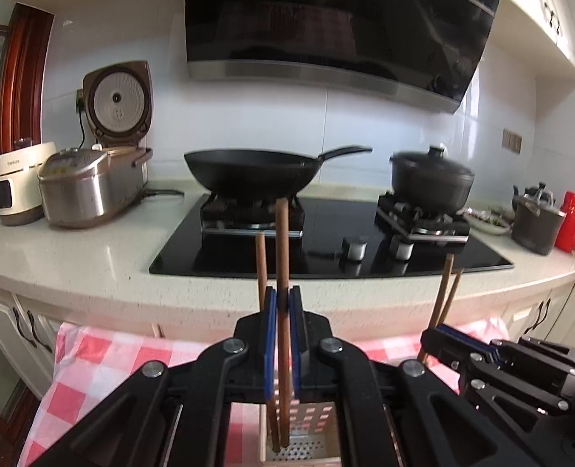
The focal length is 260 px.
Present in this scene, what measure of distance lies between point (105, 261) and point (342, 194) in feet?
2.408

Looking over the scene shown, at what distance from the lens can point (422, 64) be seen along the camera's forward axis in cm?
60.5

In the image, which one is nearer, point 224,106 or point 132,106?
point 132,106

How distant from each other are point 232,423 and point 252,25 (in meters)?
0.826

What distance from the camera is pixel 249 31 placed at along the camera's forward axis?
53.9cm

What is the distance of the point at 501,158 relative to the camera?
91.4cm

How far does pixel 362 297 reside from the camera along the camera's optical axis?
370mm

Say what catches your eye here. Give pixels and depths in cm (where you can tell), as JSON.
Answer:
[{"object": "black pot", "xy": [433, 185], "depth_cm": 53.5}, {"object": "cream perforated utensil basket", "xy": [305, 461]}, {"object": "brown chopstick", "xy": [283, 248]}, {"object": "wok", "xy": [250, 168], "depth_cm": 44.0}]

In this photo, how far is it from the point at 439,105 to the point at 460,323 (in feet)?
2.354

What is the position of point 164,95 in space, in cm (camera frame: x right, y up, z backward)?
(-40.7, 46.0, -71.7)

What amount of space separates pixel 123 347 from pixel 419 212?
672 mm

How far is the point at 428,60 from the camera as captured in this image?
0.589 meters

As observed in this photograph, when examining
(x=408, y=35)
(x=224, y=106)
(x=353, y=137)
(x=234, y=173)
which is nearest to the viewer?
(x=234, y=173)

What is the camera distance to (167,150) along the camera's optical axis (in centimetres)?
79.5

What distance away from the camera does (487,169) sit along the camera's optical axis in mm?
934

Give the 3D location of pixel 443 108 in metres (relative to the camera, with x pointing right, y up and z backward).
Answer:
(0.556, 0.440, -0.732)

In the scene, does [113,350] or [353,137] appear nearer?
[113,350]

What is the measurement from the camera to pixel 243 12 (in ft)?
1.611
